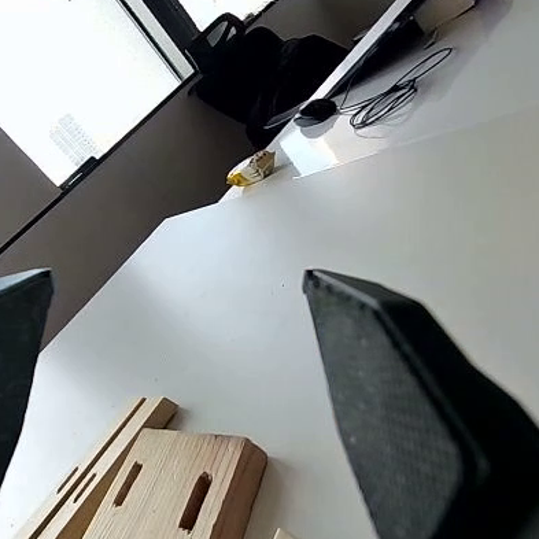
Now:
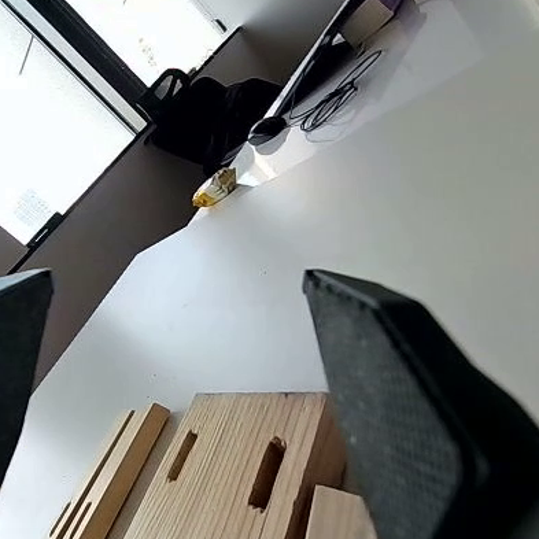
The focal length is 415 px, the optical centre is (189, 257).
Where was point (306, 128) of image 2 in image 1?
[355, 124]
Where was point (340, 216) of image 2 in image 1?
[370, 245]
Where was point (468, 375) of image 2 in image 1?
on the gripper
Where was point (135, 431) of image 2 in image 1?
[144, 417]
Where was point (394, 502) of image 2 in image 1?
on the gripper
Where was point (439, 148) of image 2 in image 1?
[484, 200]
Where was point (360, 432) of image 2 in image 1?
on the gripper
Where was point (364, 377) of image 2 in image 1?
on the gripper
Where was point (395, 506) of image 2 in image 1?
on the gripper
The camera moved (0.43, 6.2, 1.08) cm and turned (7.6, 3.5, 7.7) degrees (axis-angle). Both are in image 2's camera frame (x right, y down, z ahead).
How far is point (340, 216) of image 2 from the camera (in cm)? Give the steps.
Same point in image 1: (370, 245)
Lens distortion: small
With the camera's turn undone = (370, 245) rotated by (-7.6, -3.5, -7.7) degrees = (341, 278)
Parallax in y = 278 − 216 = 62 px
Pixels from centre = 278 − 257 = 21 px
Depth = (focal length × move down − pixels from centre × move ahead) ÷ parallax = (415 × 6.2 − 21 × 1.08) ÷ 62 = (2573 − 22.68) ÷ 62 = 2550.32 ÷ 62 = 41.1 cm
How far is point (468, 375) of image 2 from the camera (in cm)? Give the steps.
Same point in image 1: it moves with the camera, so can't triangulate
Depth by eye ≈ 6.0 cm
